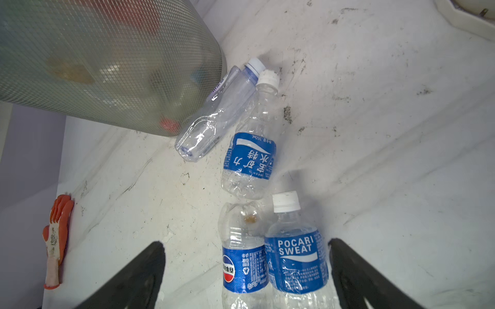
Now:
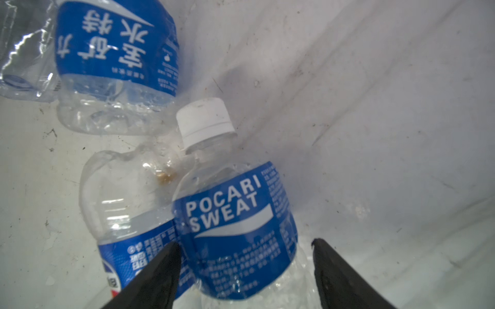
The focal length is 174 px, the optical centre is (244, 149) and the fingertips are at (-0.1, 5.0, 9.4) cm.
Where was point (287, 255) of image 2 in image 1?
[322, 280]
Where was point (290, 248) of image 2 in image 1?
[324, 278]
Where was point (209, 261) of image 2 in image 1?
[285, 270]
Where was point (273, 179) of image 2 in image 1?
[319, 240]
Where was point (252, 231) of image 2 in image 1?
[307, 262]
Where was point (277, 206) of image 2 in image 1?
[319, 254]
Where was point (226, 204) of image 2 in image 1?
[297, 246]
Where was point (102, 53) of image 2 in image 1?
[251, 166]
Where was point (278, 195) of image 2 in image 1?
[320, 248]
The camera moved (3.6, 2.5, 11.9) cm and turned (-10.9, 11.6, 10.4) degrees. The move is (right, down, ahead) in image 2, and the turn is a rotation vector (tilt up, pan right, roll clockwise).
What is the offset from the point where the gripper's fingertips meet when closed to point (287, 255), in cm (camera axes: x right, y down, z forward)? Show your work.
Same point in image 1: (322, 280)
Lens distortion: small, but non-square pixels can throw off triangulation
Estimated depth ≈ 8.1 cm
Right of the camera ≈ 2.0 cm
Down from the camera ≈ 4.6 cm
Offset = (right, down, depth) - fingertips = (2.0, 4.6, 8.1) - (-0.1, 5.0, 9.4) = (2.1, -0.4, -1.3) cm
Between the fingers? maybe
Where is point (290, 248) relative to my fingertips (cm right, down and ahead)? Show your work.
Same point in image 1: (324, 278)
Lens distortion: small, but non-square pixels can throw off triangulation
Estimated depth ≈ 8.3 cm
Right of the camera ≈ 2.2 cm
Down from the camera ≈ 4.4 cm
Offset = (right, down, depth) - fingertips = (2.2, 4.4, 8.3) - (-0.1, 5.0, 9.4) = (2.3, -0.6, -1.1) cm
Between the fingers? maybe
